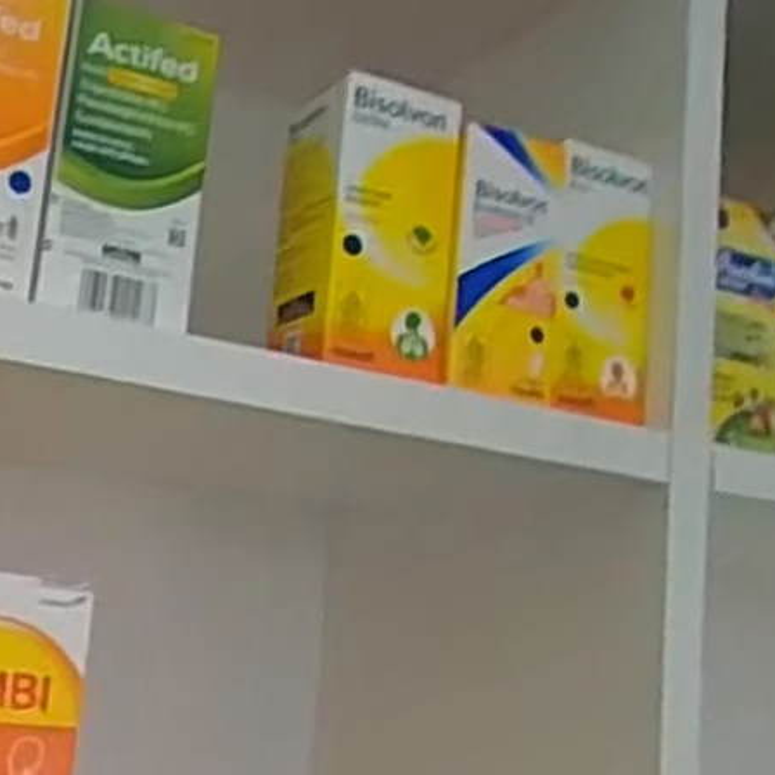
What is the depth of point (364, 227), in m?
0.45
